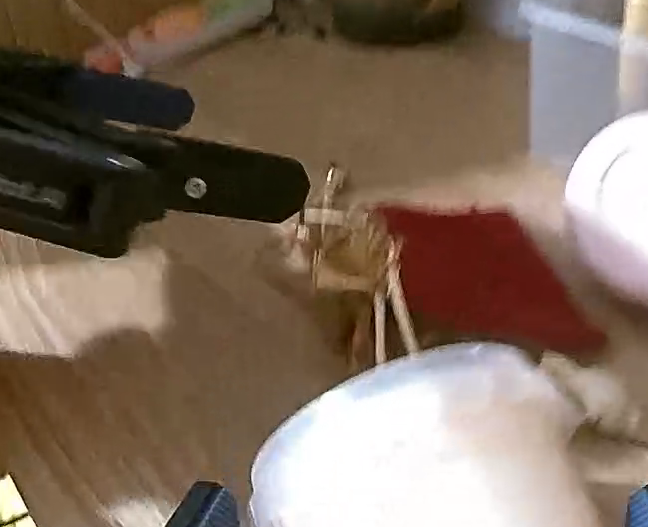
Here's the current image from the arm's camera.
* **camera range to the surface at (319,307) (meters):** 0.214
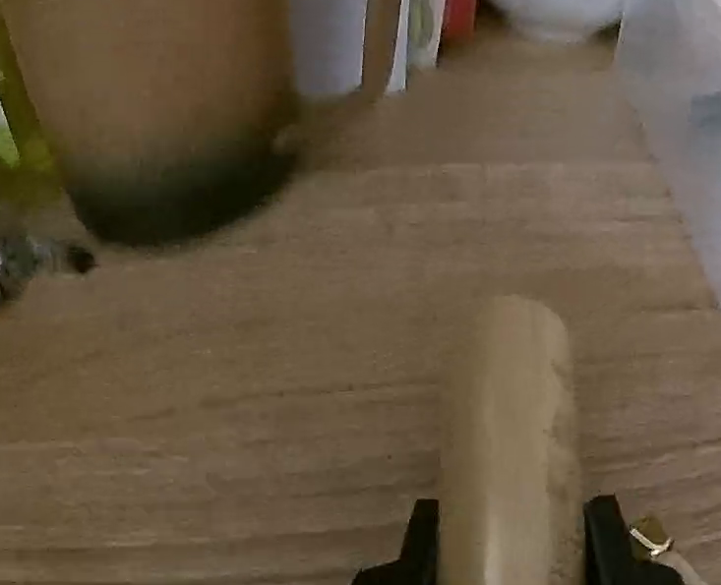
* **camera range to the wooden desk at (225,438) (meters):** 0.150
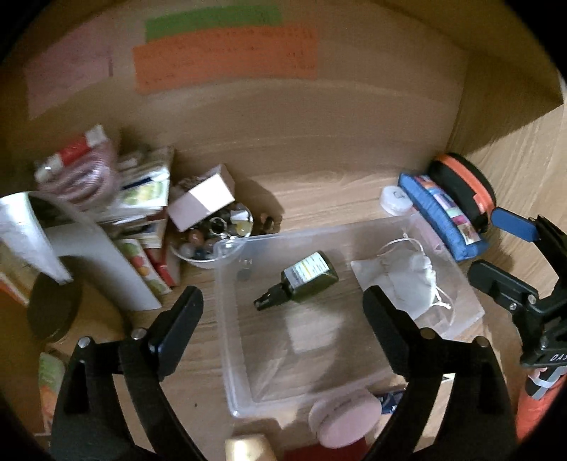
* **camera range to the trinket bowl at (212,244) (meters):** 0.230
